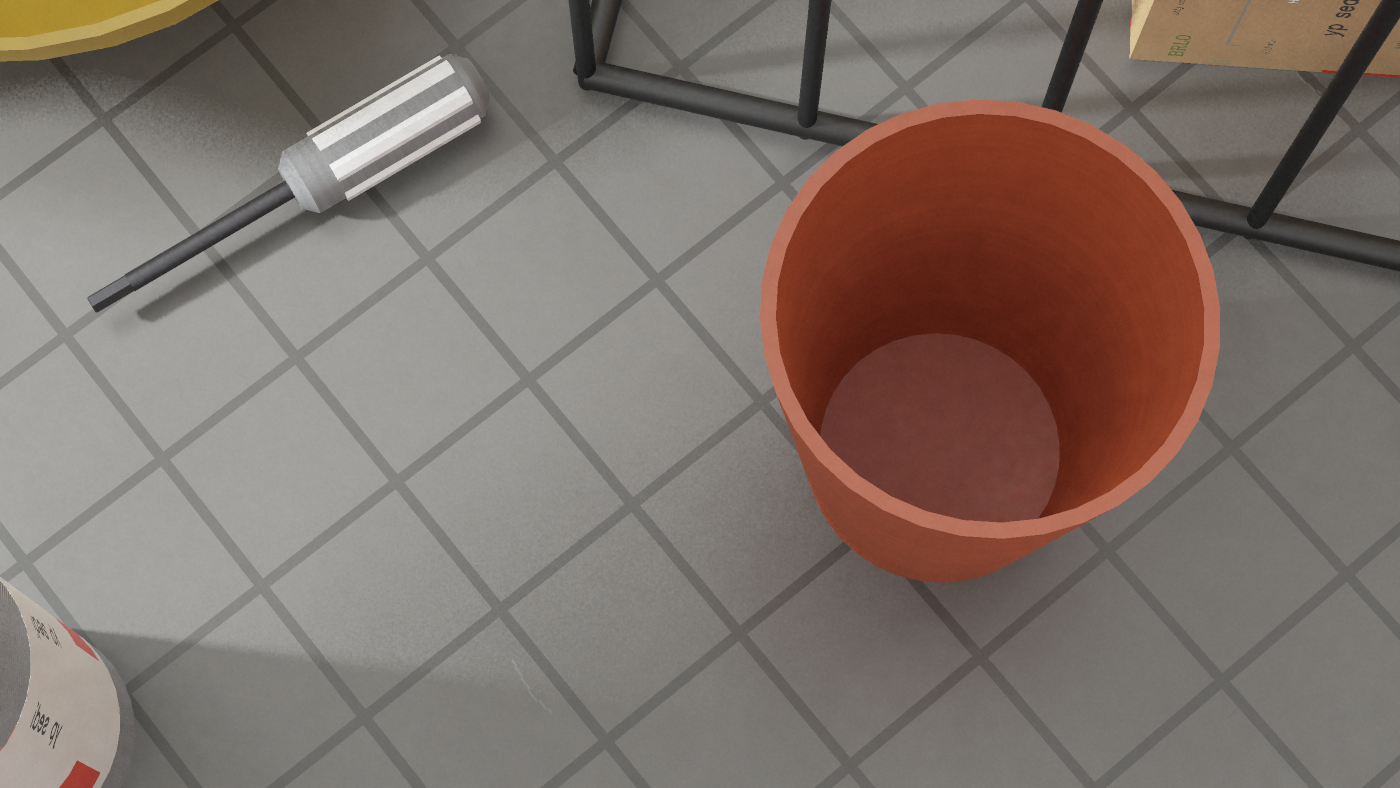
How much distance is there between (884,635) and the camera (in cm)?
54.6

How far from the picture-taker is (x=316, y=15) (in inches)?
23.12

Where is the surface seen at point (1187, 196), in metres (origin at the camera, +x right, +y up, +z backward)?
(0.113, 0.046, -0.567)

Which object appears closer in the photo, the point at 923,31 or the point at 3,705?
the point at 3,705

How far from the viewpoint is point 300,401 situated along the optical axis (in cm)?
56.1

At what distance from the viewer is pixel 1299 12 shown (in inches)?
21.75

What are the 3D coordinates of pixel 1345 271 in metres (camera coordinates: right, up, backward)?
(0.150, 0.029, -0.570)

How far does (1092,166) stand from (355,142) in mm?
178

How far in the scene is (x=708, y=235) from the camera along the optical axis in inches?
22.52

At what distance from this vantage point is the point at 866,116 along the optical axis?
1.904 ft

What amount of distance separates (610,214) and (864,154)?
0.117 metres

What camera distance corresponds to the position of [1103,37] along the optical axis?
1.922 ft

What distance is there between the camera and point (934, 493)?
551 mm

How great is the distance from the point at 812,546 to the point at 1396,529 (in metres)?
0.132

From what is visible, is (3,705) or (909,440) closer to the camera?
(3,705)

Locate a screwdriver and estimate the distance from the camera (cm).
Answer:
[344,157], 55.9 cm

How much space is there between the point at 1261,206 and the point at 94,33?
0.856ft
